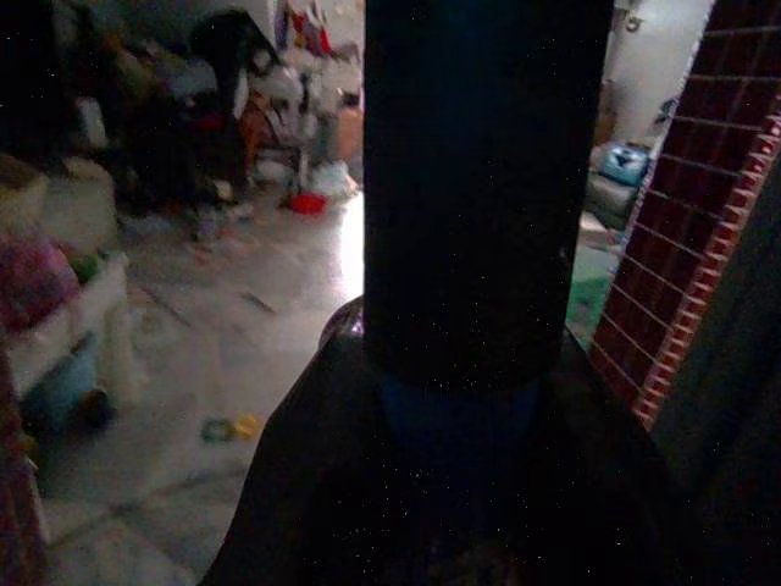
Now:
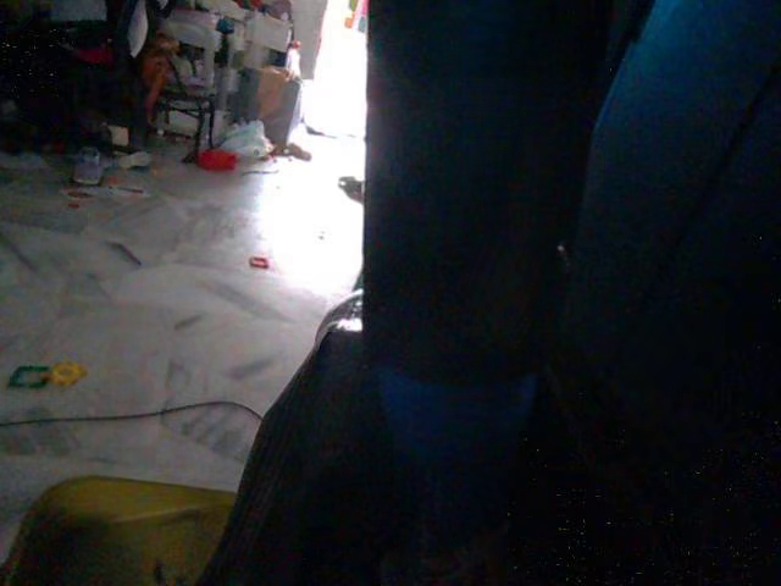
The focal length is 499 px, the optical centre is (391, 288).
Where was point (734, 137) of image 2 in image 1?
out of view
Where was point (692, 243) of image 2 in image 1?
out of view
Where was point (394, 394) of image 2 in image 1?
on the gripper
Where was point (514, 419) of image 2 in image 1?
on the gripper
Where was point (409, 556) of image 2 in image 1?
out of view
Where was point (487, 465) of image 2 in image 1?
on the gripper
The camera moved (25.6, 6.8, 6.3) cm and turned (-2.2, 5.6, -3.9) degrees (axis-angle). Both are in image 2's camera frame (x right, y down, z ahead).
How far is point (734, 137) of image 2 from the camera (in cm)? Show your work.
In image 1: out of view, so can't triangulate
Depth by eye ~ 46.3 cm
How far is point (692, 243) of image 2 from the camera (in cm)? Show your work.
In image 1: out of view, so can't triangulate
Depth by eye ~ 50.2 cm
